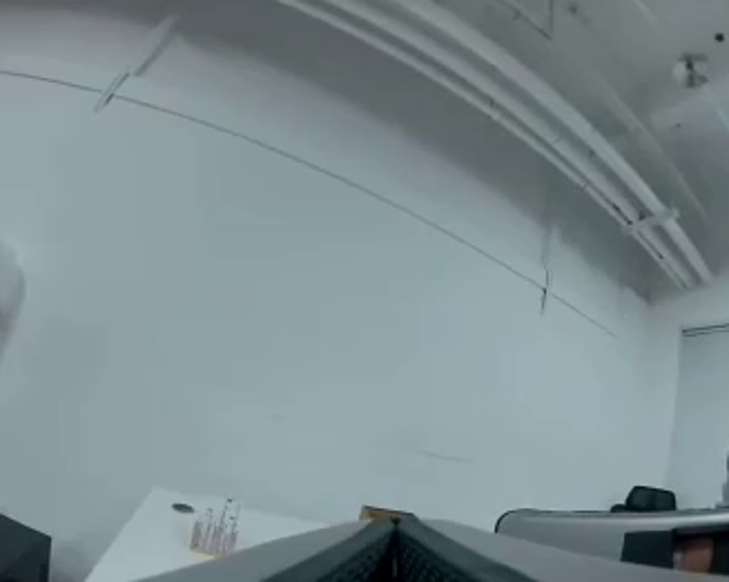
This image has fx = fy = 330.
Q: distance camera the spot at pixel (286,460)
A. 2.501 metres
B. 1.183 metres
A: B.
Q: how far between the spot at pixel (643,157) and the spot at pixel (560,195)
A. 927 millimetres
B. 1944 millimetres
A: A.
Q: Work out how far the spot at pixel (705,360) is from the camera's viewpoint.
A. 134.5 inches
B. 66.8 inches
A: B.
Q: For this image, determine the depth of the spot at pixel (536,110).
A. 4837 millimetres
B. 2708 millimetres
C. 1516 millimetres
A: C.
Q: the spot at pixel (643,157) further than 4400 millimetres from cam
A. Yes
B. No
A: B.
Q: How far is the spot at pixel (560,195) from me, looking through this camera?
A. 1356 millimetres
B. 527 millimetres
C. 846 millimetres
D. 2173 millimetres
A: D.
